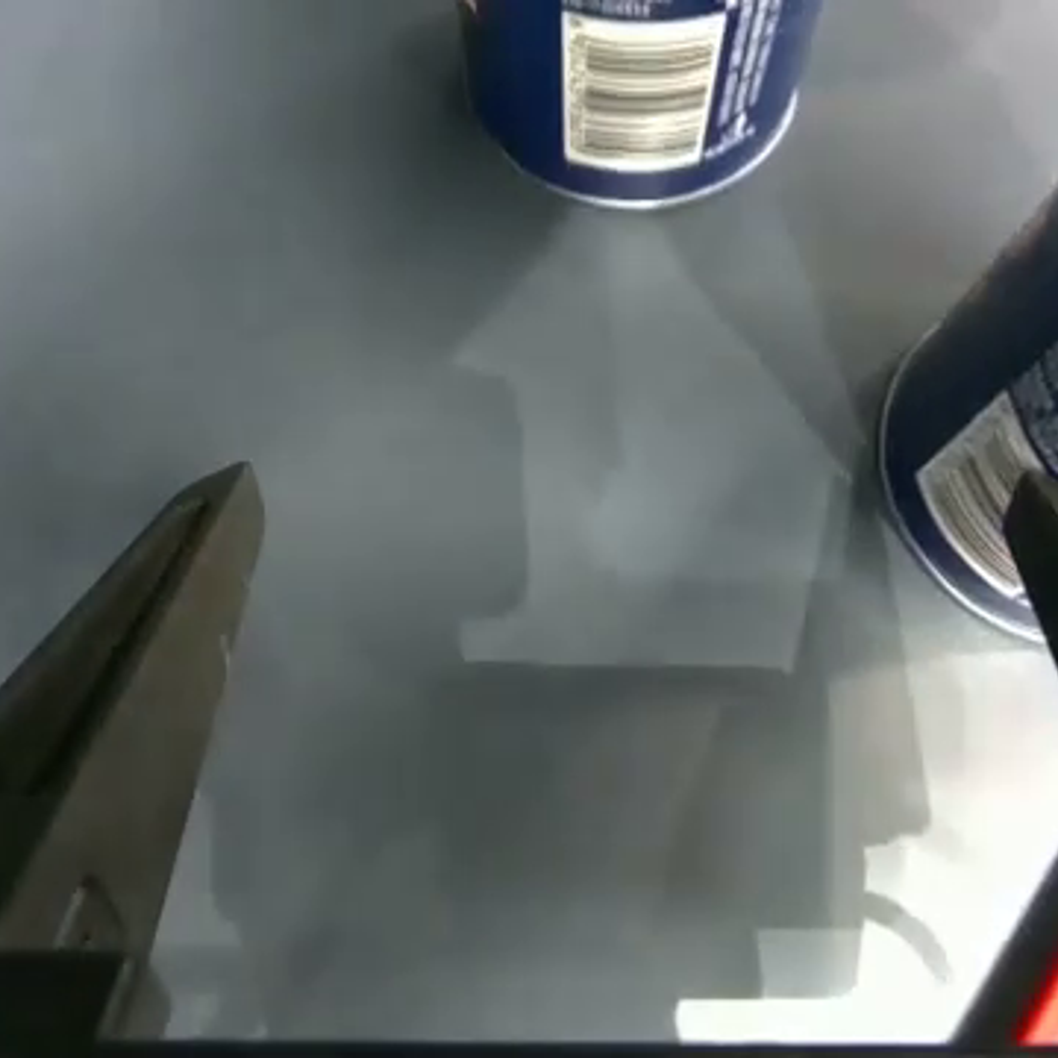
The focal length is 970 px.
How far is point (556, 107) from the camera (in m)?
0.165
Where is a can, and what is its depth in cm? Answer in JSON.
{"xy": [633, 89], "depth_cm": 15.6}
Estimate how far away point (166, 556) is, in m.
0.105
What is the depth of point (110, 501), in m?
0.172
